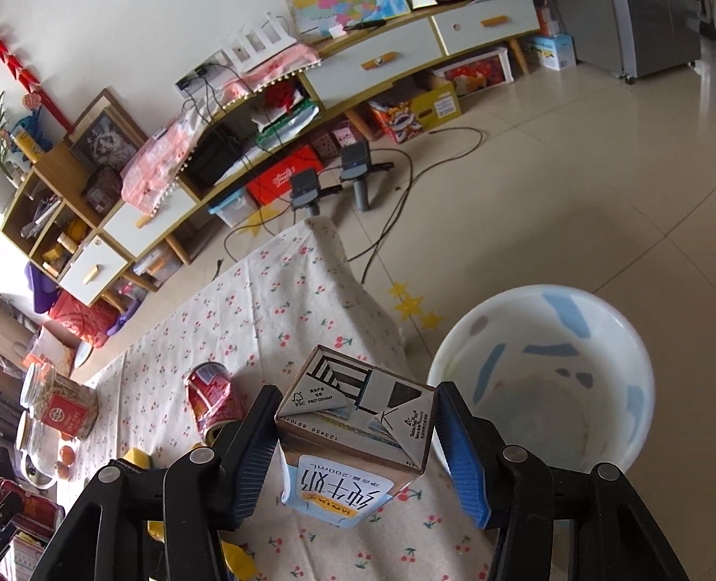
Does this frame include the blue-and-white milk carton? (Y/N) Y
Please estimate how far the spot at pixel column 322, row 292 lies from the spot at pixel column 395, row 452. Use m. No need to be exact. About 0.28 m
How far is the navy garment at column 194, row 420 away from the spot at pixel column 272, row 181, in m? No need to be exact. I'd need a view that shows the navy garment, and this one doesn't.
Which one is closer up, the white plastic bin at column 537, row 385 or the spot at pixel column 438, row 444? The spot at pixel column 438, row 444
